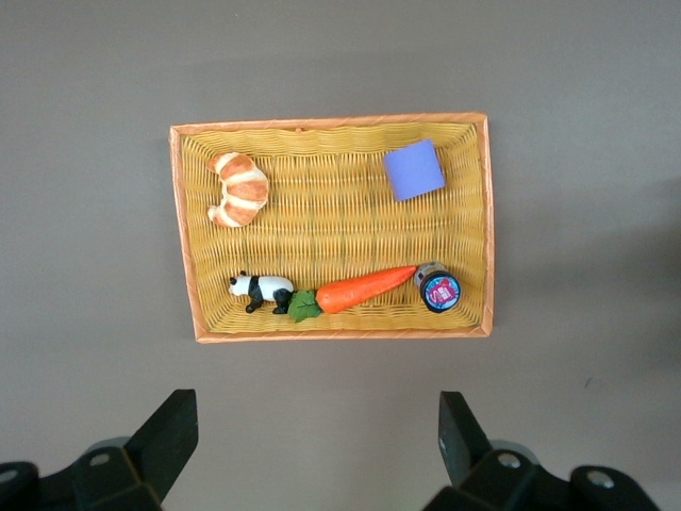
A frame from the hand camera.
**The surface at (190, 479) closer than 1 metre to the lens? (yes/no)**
yes

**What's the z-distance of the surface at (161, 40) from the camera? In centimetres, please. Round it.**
56 centimetres

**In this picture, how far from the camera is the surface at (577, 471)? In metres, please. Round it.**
0.10 metres

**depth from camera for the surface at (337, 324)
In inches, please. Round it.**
22 inches

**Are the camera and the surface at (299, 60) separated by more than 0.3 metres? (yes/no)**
yes

